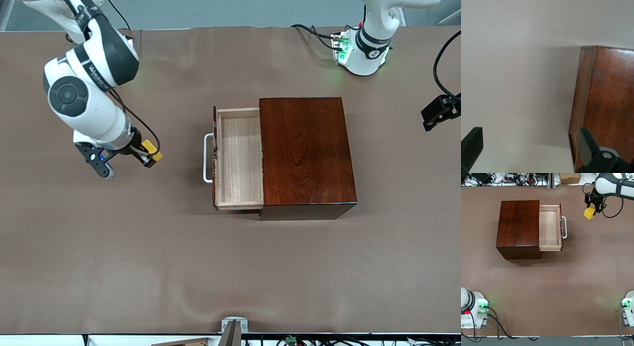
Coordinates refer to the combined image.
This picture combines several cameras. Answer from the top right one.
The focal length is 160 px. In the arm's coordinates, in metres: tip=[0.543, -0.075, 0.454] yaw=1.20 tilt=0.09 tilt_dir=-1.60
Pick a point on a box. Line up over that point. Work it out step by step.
Box: pixel (629, 106)
Spot straight below the gripper: (548, 76)
Error right in the image ≈ 0.206 m
Error up in the image ≈ -0.048 m
Image right, in the arm's axes = (cos(yaw), sin(yaw)) = (cos(1.20), sin(1.20)) = (0.362, 0.932)
Image up, in the arm's axes = (-sin(yaw), cos(yaw)) = (-0.932, 0.362)
Move = error right × image right + error up × image up = 0.206 × (0.362, 0.932) + (-0.048) × (-0.932, 0.362) = (0.119, 0.175) m
Goal = tip + move = (0.543, -0.075) + (0.119, 0.175) = (0.662, 0.100) m
Distance to move = √(0.119² + 0.175²) = 0.212 m
Already lined up (within 0.02 m)? 0.212 ≥ 0.02, so no
